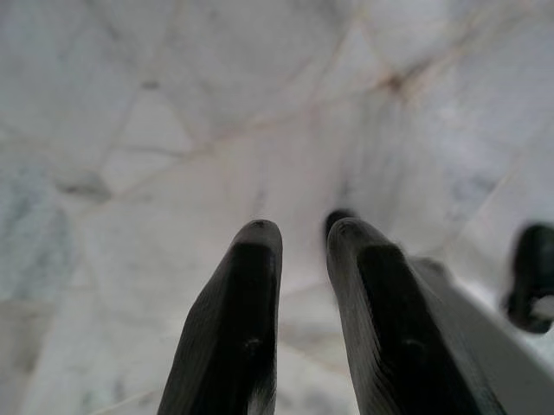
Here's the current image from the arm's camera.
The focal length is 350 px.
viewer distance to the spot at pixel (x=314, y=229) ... 66 centimeters
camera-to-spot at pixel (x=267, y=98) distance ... 67 centimeters
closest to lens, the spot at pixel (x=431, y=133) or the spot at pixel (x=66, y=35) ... The spot at pixel (x=431, y=133)
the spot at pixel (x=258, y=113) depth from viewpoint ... 67 centimeters
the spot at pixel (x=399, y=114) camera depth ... 65 centimeters
